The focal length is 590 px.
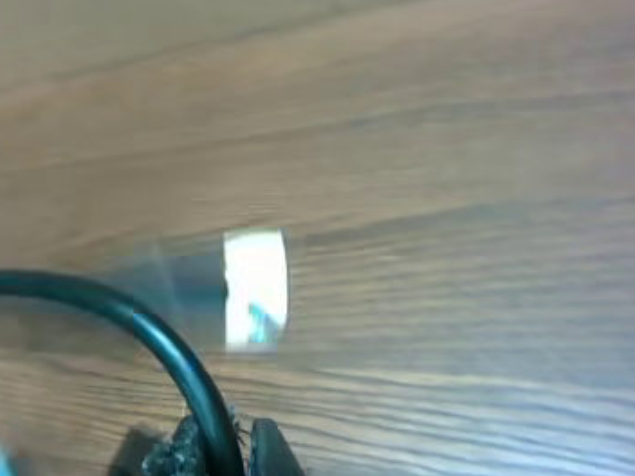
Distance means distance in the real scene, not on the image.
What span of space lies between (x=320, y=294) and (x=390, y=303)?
47mm

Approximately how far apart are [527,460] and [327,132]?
0.930 feet

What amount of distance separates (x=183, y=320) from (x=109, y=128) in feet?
0.908

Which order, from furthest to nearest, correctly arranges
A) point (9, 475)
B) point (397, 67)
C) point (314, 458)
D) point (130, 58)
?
point (130, 58), point (397, 67), point (9, 475), point (314, 458)

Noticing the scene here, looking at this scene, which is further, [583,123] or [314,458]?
[583,123]

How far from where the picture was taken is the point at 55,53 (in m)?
0.667

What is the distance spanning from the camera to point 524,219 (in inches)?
14.87

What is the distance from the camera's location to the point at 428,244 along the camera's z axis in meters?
0.387

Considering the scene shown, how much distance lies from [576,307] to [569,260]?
30mm

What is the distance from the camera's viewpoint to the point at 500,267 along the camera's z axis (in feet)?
1.191

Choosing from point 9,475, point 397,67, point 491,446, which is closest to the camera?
point 491,446

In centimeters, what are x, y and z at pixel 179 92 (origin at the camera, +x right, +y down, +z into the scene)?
(-14.1, -14.8, 58.5)

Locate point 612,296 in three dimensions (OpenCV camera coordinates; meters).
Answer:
(0.155, 0.031, 0.334)

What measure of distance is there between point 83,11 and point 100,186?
22.3 centimetres

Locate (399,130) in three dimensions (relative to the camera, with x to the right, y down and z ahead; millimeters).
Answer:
(61, -82, 456)

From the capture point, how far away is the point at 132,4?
0.602 m

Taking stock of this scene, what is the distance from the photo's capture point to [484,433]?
30.9 cm

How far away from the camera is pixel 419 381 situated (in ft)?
1.099

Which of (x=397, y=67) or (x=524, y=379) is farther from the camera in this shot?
(x=397, y=67)

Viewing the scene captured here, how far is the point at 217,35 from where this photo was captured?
2.027 ft

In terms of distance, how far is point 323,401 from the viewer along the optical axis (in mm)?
343

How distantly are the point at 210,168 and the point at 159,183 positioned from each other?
0.049 m

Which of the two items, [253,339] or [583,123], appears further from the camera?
[583,123]
